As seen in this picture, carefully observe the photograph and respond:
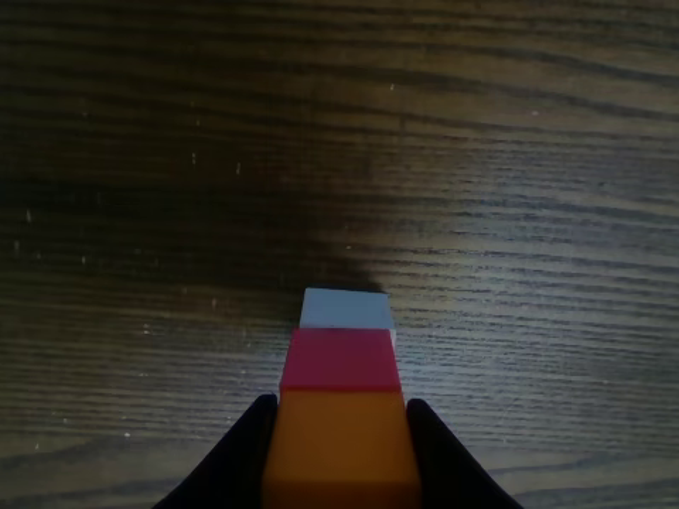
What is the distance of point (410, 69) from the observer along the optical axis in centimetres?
12.7

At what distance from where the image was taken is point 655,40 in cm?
12.7

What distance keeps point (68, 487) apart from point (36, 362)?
51 mm

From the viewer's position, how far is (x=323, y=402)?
0.090 m

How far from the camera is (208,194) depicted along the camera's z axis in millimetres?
135

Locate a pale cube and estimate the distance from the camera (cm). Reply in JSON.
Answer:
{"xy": [345, 310], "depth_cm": 13.4}

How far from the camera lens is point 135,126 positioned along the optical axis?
12.9 centimetres

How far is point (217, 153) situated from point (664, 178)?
13.3cm

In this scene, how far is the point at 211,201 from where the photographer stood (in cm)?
13.6

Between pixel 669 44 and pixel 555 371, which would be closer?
pixel 669 44

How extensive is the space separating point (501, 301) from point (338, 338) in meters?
0.060

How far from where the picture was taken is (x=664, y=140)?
0.134 meters

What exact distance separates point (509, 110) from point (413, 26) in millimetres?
36

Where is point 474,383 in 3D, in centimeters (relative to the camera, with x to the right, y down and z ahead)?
(4.6, 4.4, 15.6)

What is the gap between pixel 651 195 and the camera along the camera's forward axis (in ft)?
0.455

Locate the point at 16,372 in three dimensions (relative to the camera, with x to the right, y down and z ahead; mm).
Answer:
(-108, 39, 150)

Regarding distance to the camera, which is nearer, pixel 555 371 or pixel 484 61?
pixel 484 61

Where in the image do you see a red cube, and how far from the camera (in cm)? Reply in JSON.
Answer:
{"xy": [341, 359], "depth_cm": 10.7}

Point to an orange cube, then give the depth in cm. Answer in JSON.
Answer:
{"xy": [338, 446], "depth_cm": 7.9}
